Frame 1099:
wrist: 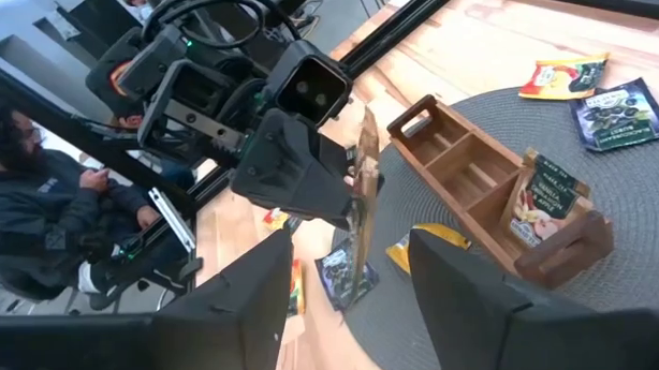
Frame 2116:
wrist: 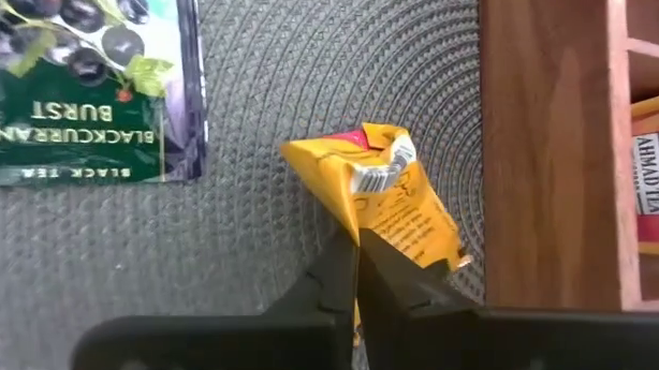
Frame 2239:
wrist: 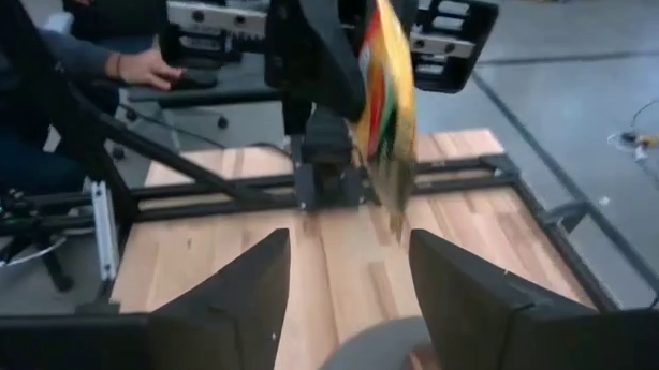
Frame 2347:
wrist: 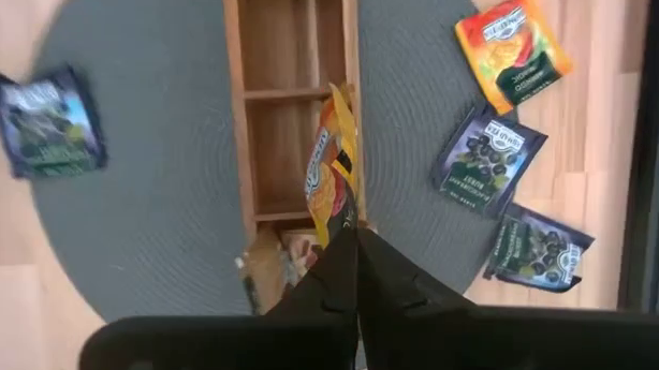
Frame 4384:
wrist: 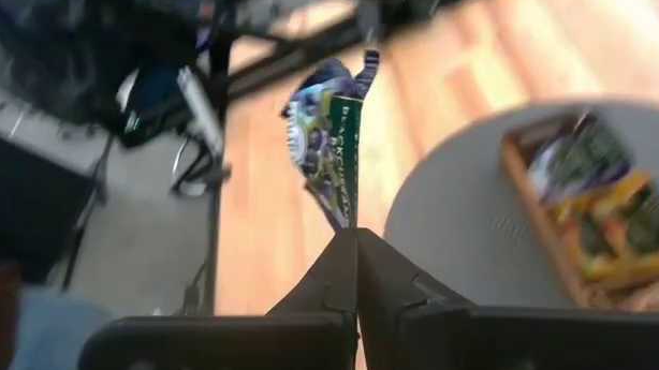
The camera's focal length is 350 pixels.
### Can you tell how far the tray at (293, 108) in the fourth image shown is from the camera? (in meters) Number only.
0.254

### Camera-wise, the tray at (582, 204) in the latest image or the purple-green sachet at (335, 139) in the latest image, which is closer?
purple-green sachet

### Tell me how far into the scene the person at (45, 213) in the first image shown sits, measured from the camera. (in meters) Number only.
1.258

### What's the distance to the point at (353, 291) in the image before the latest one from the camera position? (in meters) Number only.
0.067

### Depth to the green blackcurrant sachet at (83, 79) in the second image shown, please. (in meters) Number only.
0.085

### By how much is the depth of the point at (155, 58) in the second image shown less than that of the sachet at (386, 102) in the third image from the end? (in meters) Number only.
0.024

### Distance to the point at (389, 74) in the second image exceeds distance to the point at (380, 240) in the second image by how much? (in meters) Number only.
0.037

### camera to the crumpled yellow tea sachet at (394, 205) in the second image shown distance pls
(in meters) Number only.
0.117

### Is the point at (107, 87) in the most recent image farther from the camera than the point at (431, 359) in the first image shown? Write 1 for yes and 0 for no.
1

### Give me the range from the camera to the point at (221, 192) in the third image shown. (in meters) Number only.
0.595

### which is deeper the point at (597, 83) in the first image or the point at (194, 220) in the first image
point at (194, 220) in the first image

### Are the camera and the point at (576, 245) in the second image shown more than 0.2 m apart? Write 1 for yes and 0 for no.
0

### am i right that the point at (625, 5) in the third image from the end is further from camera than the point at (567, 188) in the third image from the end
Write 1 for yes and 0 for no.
1

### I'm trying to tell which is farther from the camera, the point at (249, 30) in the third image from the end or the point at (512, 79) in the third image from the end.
point at (512, 79) in the third image from the end

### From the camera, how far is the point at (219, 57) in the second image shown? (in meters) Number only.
0.109

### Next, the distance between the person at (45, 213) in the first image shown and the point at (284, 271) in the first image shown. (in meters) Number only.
1.573

